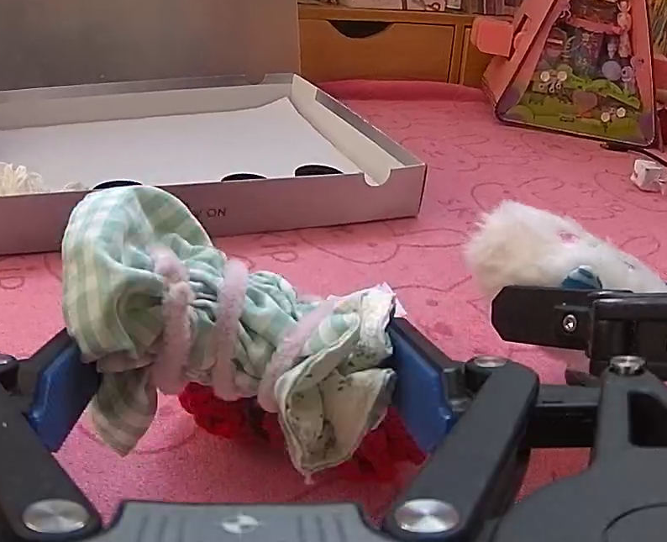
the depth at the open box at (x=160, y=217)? 14.2 cm.
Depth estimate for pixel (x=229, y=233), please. 34.0 cm.
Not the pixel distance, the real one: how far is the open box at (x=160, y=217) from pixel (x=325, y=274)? 18.1 cm.
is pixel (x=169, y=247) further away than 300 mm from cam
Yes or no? No.
